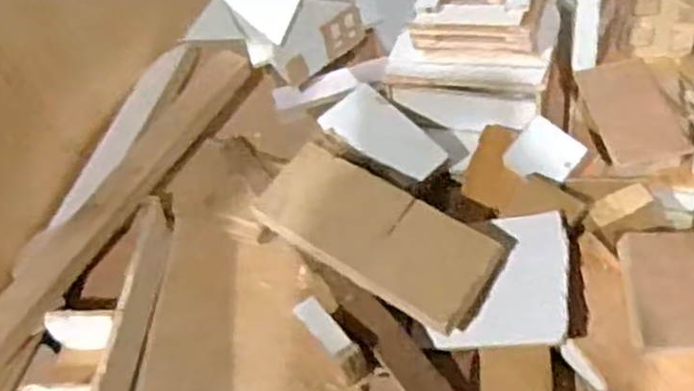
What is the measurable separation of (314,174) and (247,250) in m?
0.092

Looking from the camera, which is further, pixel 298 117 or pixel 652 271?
pixel 298 117

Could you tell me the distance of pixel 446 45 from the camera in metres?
0.595

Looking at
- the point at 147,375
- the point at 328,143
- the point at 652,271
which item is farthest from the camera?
the point at 328,143

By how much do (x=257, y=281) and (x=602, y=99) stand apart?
29.6 centimetres

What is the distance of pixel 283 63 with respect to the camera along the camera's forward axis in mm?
590

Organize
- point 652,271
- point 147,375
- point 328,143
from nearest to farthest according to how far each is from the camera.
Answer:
point 652,271 → point 147,375 → point 328,143

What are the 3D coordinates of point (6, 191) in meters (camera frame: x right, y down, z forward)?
(-0.257, -0.005, 0.595)

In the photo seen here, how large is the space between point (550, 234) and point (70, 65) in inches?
16.32

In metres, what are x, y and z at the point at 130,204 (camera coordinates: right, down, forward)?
(-0.161, 0.006, 0.584)

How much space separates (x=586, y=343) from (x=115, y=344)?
1.007ft

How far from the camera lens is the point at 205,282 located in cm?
60.3

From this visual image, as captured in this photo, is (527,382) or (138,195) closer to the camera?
(527,382)

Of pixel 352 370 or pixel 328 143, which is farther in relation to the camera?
pixel 328 143

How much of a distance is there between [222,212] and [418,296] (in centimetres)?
17.9

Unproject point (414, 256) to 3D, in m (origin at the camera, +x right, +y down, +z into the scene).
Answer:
(0.047, 0.041, 0.533)

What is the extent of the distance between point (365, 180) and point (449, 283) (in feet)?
0.320

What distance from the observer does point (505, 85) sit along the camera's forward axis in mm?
599

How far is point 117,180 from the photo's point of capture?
0.585 metres

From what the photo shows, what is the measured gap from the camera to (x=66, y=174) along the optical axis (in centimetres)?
65.1

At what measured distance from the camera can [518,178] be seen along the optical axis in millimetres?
564

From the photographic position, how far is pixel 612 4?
23.54 inches

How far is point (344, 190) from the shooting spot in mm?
556
